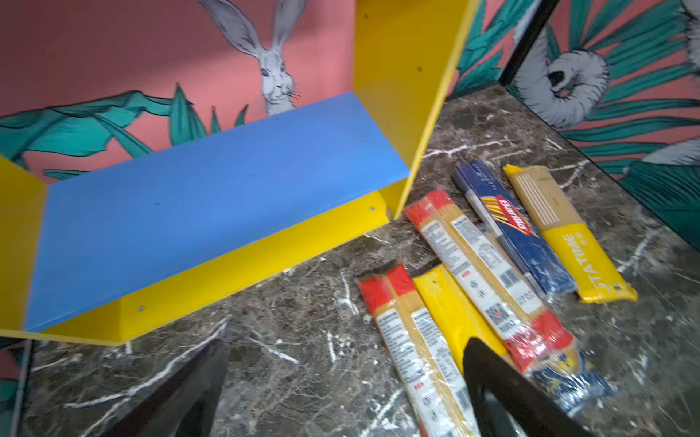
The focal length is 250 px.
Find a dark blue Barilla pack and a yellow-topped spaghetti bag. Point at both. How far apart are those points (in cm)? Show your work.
Dark blue Barilla pack: pixel (504, 216), depth ≈ 44.4 cm
Yellow-topped spaghetti bag: pixel (567, 234), depth ≈ 44.3 cm
Gap in the image plane ≈ 11.8 cm
Depth gap = 44.4 − 44.3 = 0.1 cm
Total distance = √(gap in the image plane² + depth gap²) = √(11.8² + 0.1²) = 11.8 cm
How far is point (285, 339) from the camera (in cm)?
38.8
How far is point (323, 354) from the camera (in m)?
0.378
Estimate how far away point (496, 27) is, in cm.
60.6
